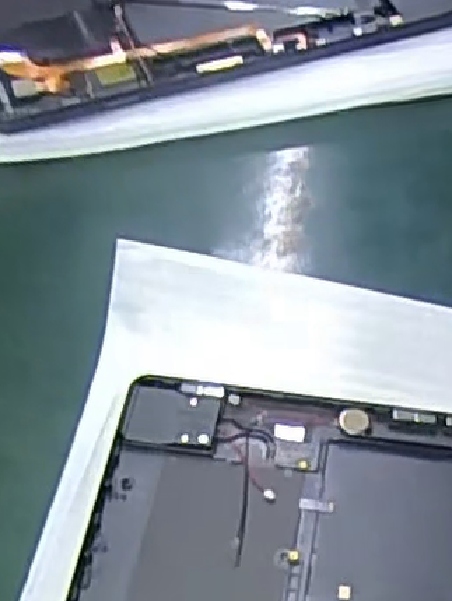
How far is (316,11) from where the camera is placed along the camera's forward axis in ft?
1.384

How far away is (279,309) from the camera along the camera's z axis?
0.307 m

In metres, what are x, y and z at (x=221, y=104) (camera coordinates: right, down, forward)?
(0.000, -0.077, 0.387)

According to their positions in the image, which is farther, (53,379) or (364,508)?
(53,379)

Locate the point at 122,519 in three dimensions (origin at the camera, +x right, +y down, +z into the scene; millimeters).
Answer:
(-32, 67, 277)

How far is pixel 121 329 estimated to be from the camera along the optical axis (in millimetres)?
317

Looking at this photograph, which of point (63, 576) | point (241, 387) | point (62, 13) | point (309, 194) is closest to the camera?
point (63, 576)

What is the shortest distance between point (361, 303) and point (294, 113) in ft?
0.358

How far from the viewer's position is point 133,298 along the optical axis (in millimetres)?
317

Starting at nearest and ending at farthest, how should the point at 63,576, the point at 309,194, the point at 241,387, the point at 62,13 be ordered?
1. the point at 63,576
2. the point at 241,387
3. the point at 309,194
4. the point at 62,13

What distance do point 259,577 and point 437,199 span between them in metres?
0.180

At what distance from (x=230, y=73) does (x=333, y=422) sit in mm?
167

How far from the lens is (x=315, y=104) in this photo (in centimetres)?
38.5

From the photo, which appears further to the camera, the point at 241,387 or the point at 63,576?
the point at 241,387

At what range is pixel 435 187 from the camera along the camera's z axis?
0.374 meters

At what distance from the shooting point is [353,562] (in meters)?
0.264

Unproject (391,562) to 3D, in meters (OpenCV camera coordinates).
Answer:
(0.049, 0.079, 0.263)

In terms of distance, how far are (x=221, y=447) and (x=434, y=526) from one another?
7.2cm

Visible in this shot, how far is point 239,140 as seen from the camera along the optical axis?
38.4 cm

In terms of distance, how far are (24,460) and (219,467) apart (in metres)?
0.062

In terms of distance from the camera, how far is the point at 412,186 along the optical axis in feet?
1.227

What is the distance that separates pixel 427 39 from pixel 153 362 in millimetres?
204
